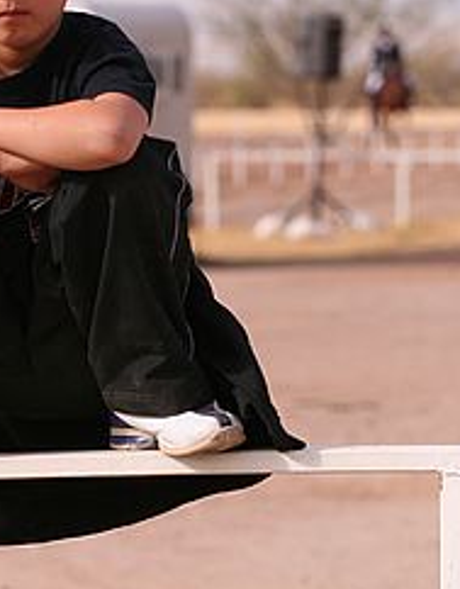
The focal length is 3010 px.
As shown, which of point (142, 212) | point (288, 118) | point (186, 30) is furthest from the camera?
point (288, 118)

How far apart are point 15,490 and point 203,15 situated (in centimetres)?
5834

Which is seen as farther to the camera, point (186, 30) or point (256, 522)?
point (186, 30)

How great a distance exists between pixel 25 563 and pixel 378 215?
26.2 m

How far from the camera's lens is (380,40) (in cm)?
4441

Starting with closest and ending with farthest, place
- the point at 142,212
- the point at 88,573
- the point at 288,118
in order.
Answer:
1. the point at 142,212
2. the point at 88,573
3. the point at 288,118

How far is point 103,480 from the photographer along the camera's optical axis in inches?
169

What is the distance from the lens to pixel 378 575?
1073cm

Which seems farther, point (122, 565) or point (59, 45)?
point (122, 565)

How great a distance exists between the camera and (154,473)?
4043mm

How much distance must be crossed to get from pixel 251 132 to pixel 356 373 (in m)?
42.7

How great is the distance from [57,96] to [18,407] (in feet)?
1.46

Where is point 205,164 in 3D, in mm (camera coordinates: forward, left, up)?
(38199, 310, 1647)

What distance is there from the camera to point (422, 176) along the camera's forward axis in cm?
4277

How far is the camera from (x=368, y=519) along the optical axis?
12036 millimetres

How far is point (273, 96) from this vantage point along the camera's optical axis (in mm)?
75733

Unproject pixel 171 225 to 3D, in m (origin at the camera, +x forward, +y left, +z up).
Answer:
(4.07, 0.08, 0.09)

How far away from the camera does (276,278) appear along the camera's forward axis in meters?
26.8

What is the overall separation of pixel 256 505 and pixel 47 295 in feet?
28.1

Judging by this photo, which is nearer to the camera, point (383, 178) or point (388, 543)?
point (388, 543)

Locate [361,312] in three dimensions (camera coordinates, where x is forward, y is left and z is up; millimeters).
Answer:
(22641, -986, -138)

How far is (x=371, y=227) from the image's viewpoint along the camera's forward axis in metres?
33.8

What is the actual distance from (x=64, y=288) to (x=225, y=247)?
89.4ft
